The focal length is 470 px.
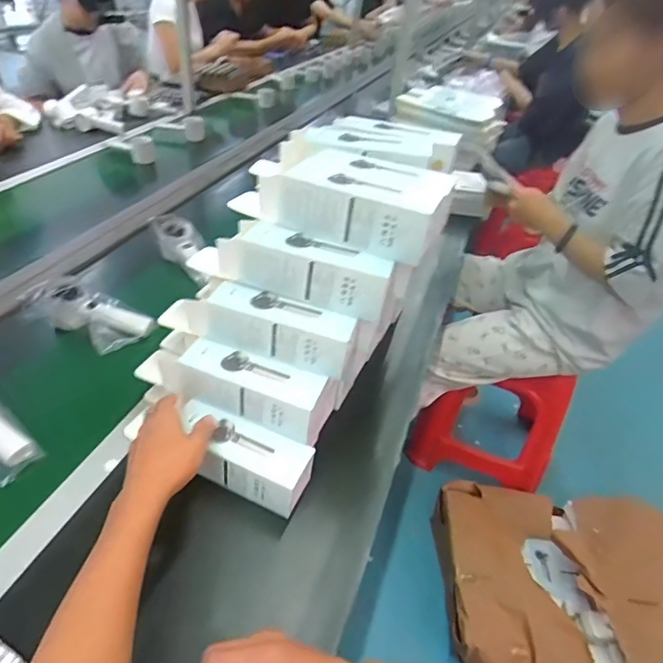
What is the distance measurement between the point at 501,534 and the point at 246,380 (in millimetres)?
1090

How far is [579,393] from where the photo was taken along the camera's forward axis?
1477mm

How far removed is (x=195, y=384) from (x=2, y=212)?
4.402ft

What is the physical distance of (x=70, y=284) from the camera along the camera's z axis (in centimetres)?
71.5

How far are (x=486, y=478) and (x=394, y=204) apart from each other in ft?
4.016

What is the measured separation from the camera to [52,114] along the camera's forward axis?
157.3cm

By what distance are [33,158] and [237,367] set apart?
4.707 ft

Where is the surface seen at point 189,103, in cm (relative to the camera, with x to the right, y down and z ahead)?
(-54.2, -85.9, 182.5)

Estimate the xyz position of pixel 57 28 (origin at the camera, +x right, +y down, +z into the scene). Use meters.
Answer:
(-1.106, -1.215, 1.919)

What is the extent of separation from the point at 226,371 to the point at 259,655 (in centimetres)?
27.7

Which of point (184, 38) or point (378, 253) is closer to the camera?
point (378, 253)

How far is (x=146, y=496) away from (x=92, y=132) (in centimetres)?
162.3

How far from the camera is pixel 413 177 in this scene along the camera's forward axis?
563 mm

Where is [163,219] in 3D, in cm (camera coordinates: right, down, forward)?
(-32.5, -21.4, 90.9)

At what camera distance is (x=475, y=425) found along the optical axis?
68.78 inches

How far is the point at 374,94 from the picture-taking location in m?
1.963

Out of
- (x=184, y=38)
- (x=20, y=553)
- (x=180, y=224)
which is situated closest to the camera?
(x=20, y=553)

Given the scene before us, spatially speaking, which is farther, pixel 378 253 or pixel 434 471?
pixel 434 471

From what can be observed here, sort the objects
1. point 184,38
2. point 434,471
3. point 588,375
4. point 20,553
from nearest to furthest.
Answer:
1. point 20,553
2. point 588,375
3. point 434,471
4. point 184,38

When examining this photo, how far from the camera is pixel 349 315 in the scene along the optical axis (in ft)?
1.713

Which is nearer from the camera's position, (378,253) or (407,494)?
(378,253)

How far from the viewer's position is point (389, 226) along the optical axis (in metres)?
0.496

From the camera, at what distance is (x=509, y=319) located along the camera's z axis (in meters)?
1.184
